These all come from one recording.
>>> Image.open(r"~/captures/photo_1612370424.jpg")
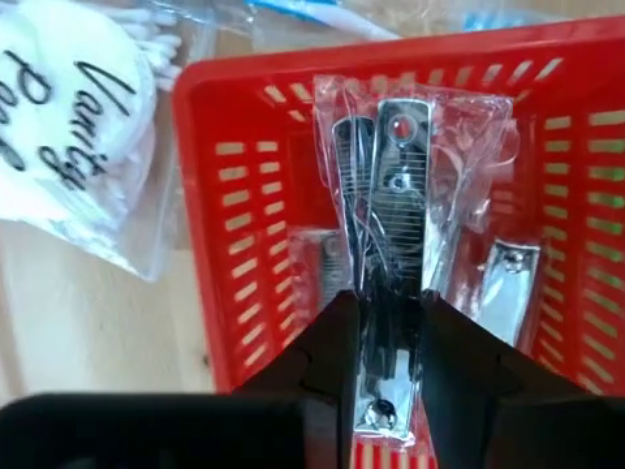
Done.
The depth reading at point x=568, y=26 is 84 mm.
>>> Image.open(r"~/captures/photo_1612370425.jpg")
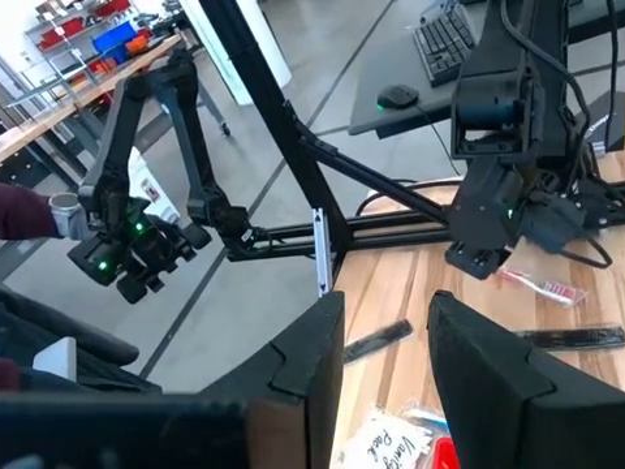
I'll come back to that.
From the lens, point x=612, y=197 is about 564 mm away.
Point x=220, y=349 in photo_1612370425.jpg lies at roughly 1983 mm from the camera.
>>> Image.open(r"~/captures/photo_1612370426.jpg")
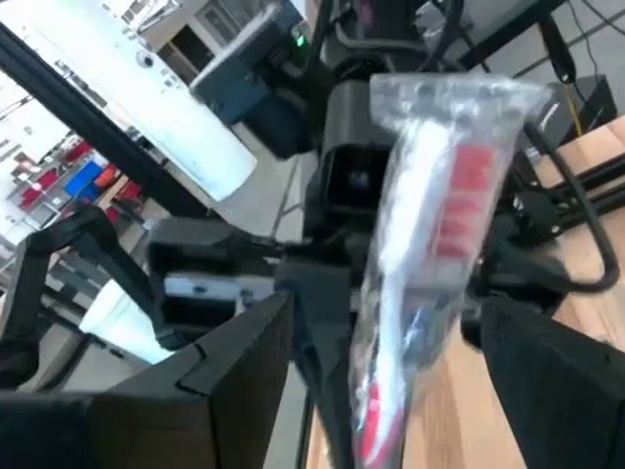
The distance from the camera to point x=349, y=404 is 141 mm.
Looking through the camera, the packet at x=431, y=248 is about 98 mm away.
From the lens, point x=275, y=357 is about 90 mm away.
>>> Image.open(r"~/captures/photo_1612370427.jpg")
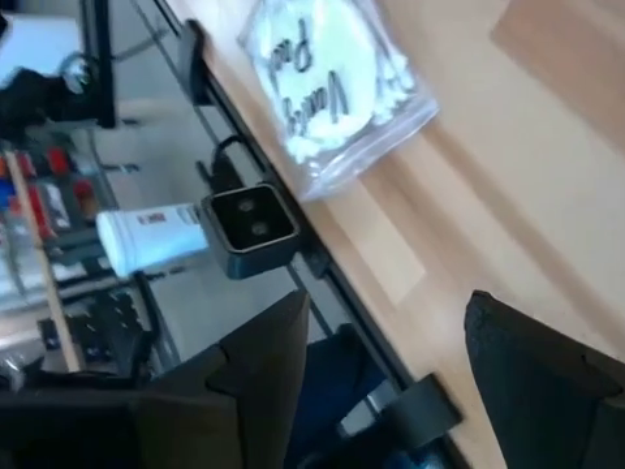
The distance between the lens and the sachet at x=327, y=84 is 196 mm.
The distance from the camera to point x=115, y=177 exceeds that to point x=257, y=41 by 3503 mm.
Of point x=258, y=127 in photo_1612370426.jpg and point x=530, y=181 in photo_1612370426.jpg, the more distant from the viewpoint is point x=530, y=181 in photo_1612370426.jpg.
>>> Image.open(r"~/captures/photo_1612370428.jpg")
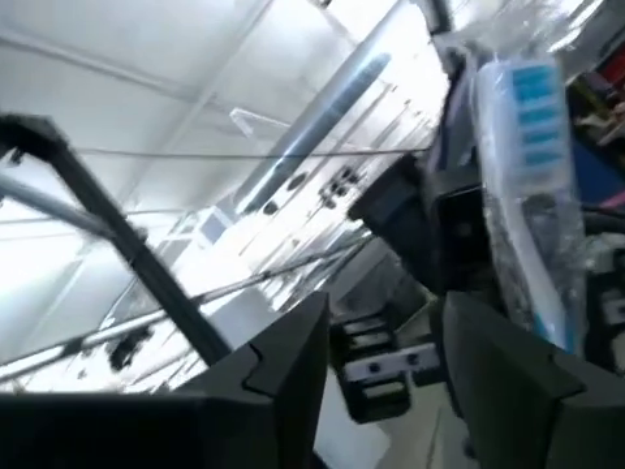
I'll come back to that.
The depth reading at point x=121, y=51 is 2357 mm.
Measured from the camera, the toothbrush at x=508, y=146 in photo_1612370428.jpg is 107 mm away.
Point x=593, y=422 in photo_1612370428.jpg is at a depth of 48 mm.
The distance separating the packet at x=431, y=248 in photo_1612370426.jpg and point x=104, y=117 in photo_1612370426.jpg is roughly 562 mm.
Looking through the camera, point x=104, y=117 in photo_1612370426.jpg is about 555 mm away.
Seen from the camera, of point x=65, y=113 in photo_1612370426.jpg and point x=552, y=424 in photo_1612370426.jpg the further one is point x=65, y=113 in photo_1612370426.jpg.
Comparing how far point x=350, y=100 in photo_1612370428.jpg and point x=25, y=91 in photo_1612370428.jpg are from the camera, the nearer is point x=25, y=91 in photo_1612370428.jpg.
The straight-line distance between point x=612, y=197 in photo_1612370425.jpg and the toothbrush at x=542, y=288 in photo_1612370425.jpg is 175 mm.
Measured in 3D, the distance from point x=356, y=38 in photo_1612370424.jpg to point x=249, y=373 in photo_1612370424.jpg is 114 mm.
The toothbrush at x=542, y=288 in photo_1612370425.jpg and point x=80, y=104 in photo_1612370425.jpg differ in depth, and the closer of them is the toothbrush at x=542, y=288 in photo_1612370425.jpg.
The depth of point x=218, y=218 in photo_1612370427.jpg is 241 mm.
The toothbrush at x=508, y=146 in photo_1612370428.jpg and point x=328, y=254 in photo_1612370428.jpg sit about 5185 mm from each other.
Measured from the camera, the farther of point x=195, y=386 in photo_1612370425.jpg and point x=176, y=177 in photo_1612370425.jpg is point x=176, y=177 in photo_1612370425.jpg.
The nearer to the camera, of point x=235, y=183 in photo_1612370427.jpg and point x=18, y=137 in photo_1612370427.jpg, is point x=235, y=183 in photo_1612370427.jpg.
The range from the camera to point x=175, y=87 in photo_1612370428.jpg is 2796 mm.
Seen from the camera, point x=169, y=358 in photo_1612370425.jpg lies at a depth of 2100 mm.
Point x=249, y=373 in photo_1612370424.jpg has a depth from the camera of 128 mm.
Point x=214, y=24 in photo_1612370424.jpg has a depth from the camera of 151 mm.
